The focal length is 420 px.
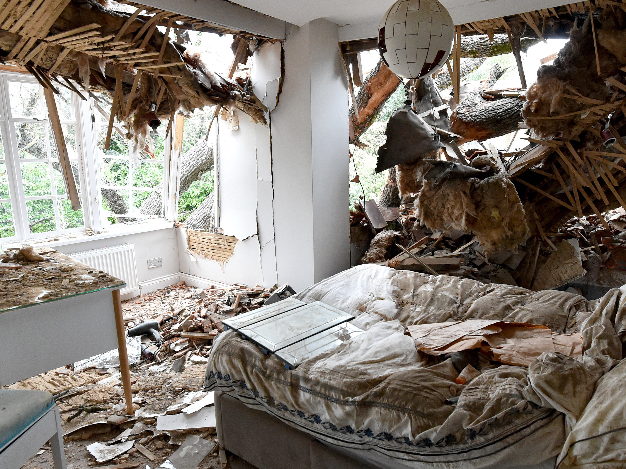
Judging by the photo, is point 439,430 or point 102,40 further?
point 102,40

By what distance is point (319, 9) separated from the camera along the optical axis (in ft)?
11.2

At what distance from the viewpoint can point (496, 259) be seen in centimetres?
368

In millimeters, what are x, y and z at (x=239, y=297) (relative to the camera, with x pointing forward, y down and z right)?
(4476, 665, -736)

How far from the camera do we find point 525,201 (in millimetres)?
3687

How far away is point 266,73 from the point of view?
13.7 ft

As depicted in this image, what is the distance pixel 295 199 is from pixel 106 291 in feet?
6.38

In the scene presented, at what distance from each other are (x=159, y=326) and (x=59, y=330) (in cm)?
180

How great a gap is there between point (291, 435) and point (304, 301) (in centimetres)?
92

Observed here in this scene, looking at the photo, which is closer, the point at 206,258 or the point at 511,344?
the point at 511,344

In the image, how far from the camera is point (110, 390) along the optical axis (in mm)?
3146

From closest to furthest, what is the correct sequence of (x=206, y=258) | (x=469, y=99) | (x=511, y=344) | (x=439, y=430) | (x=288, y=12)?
(x=439, y=430)
(x=511, y=344)
(x=288, y=12)
(x=469, y=99)
(x=206, y=258)

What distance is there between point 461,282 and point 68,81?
3439 millimetres

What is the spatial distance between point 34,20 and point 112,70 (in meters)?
0.75

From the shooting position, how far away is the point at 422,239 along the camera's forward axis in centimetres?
416

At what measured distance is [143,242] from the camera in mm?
5308

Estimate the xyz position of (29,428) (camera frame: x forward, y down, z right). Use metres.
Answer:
(1.83, 0.79, -1.13)

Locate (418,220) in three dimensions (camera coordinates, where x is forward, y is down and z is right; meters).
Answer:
(4.34, -0.14, 1.13)

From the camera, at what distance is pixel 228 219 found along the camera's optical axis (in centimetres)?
491

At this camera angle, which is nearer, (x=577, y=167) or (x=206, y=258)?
(x=577, y=167)

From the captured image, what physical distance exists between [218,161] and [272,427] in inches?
139

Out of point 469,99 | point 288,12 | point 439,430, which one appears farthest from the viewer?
point 469,99

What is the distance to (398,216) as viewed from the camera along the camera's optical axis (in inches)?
186
